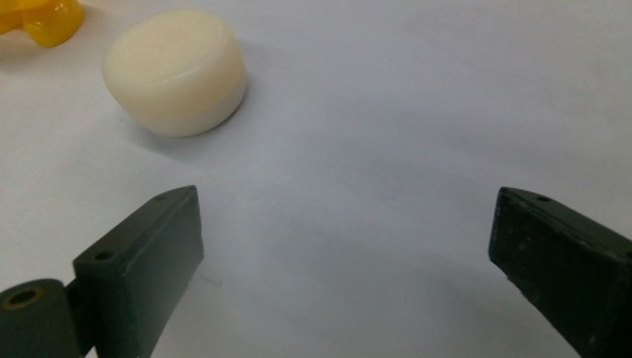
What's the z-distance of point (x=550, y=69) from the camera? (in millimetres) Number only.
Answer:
168
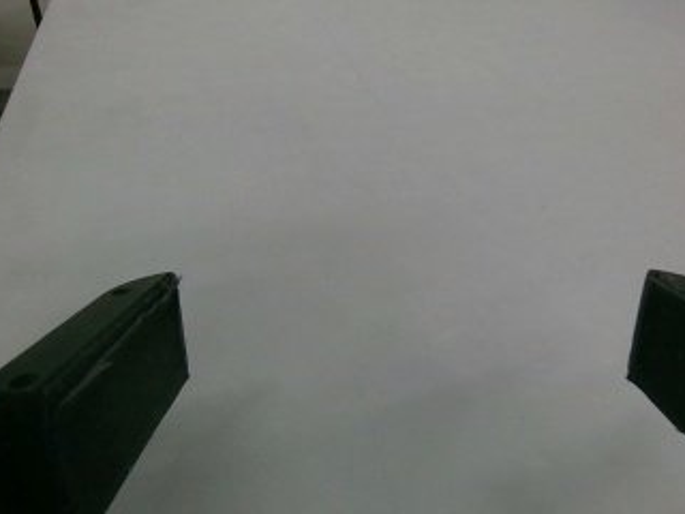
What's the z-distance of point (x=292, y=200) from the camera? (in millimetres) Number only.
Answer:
173
